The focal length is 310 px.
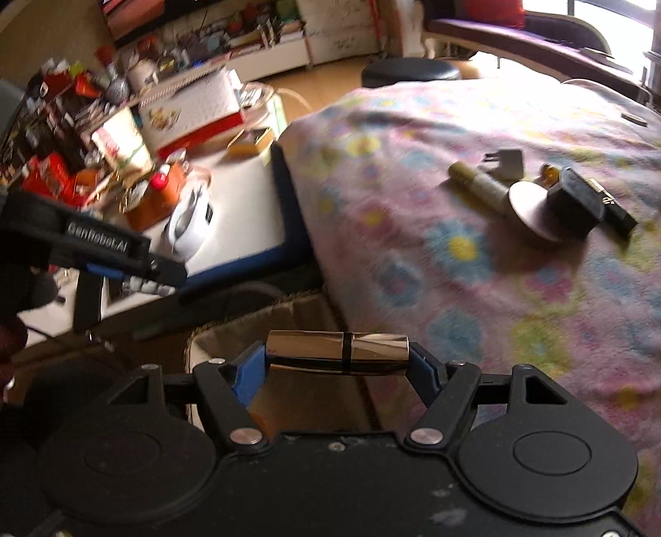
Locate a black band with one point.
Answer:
[348, 352]

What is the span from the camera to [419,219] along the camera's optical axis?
293 millimetres

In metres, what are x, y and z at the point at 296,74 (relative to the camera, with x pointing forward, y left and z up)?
(2.174, 0.366, 1.639)

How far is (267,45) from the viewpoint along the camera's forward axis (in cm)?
192.5

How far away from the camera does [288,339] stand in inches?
4.69

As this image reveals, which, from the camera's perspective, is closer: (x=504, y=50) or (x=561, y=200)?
(x=561, y=200)

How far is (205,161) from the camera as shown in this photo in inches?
27.45

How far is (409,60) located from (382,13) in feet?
4.763

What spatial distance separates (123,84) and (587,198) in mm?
3113

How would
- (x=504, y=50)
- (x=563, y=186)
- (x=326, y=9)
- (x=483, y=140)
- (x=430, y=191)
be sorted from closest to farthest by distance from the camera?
(x=563, y=186) < (x=430, y=191) < (x=483, y=140) < (x=504, y=50) < (x=326, y=9)

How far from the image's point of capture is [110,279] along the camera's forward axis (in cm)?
46.7

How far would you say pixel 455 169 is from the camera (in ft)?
0.994

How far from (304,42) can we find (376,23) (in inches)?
23.86

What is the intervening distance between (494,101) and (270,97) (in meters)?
0.685

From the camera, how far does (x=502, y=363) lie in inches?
7.76

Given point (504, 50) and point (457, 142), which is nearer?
point (457, 142)

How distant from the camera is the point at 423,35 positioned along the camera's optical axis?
5.628 ft

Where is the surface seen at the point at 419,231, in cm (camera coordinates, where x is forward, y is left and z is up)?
(28.5, -7.6, 3.8)
